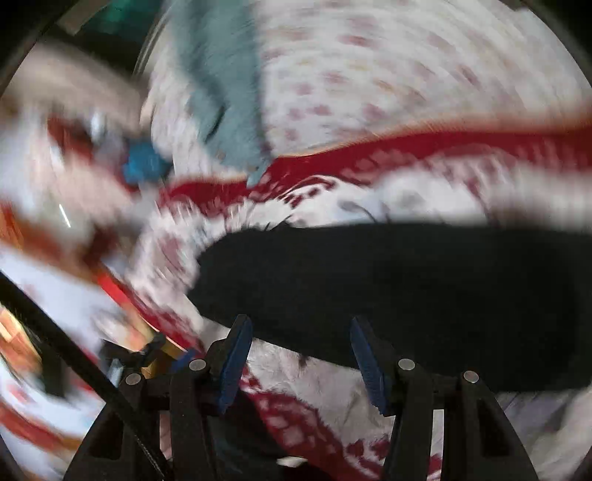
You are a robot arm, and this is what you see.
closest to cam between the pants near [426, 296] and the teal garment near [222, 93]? The pants.
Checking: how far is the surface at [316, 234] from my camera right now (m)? 0.291 meters.
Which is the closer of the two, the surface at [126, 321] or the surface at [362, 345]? The surface at [362, 345].
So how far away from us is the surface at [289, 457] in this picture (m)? 0.207 meters.
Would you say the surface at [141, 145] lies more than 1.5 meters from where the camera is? No.
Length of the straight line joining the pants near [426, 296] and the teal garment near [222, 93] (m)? 0.564 meters.
